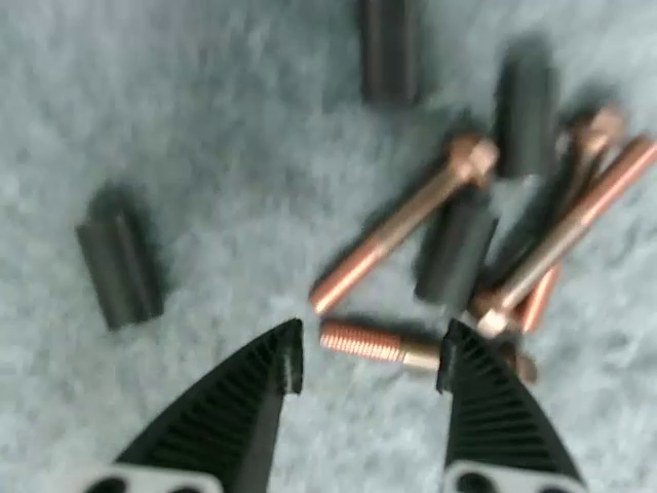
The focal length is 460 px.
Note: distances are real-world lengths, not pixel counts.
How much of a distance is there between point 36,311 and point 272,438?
99mm

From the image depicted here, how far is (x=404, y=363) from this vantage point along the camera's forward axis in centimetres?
16.1

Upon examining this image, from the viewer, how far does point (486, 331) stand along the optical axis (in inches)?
6.17

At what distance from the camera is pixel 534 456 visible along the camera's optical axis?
0.262 feet

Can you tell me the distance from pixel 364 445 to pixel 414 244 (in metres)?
0.076

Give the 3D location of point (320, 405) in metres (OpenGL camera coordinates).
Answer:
(-0.007, -0.056, -0.165)

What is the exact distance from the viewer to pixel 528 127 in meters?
0.137

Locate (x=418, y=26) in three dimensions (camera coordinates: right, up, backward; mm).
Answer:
(22, 63, -133)

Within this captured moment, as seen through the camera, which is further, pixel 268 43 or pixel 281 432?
pixel 281 432

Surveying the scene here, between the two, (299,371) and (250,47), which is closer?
(299,371)

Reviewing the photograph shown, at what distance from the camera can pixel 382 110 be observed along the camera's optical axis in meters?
0.145

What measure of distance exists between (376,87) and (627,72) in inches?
3.29

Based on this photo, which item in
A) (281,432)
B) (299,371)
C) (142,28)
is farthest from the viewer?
(281,432)

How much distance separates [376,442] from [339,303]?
5.5 centimetres

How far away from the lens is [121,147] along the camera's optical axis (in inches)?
5.64

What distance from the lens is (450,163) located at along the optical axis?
0.466 feet

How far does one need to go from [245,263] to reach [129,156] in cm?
4.8

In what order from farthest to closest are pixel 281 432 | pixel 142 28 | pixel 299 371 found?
pixel 281 432 > pixel 142 28 > pixel 299 371

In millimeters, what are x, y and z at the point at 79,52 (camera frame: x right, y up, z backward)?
(-77, 57, -137)

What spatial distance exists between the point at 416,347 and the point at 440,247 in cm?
3.8

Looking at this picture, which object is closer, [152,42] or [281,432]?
[152,42]

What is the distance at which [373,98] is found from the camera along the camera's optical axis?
5.34 inches

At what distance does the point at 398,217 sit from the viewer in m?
0.148
